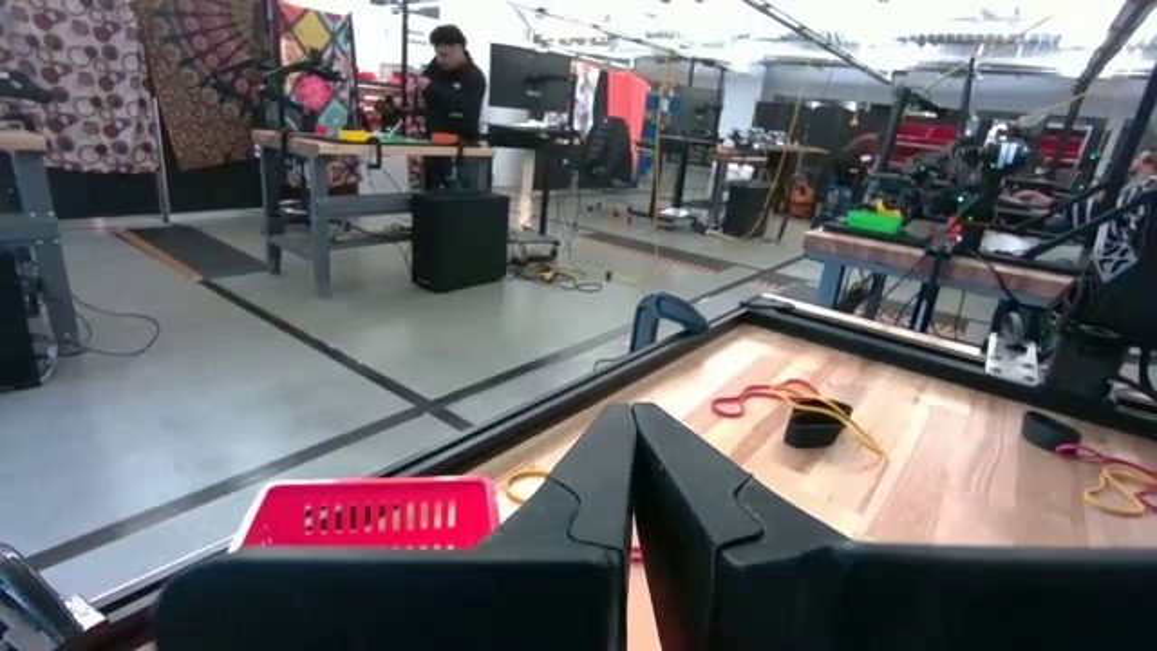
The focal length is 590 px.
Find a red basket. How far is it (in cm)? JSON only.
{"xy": [431, 512], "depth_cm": 29.7}
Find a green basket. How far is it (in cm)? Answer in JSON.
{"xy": [865, 219], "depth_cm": 173.4}
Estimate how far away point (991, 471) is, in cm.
48.4
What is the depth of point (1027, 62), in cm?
377.5
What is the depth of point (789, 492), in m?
0.425
